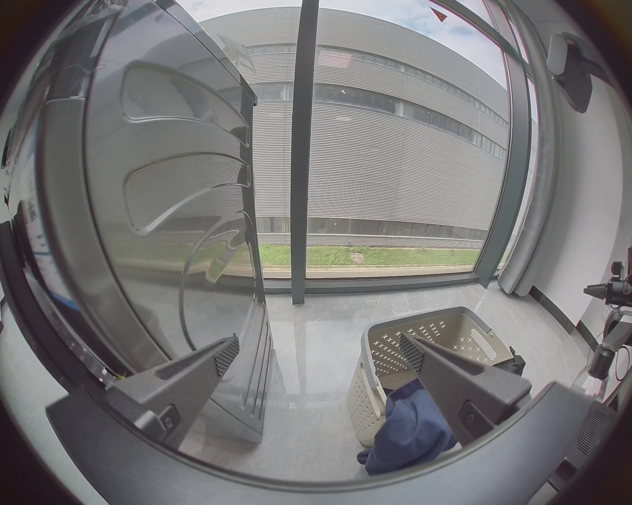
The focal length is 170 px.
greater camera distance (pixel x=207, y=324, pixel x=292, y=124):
pixel x=292, y=124
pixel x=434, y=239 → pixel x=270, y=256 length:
101.9 centimetres
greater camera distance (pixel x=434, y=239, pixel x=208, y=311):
pixel x=434, y=239
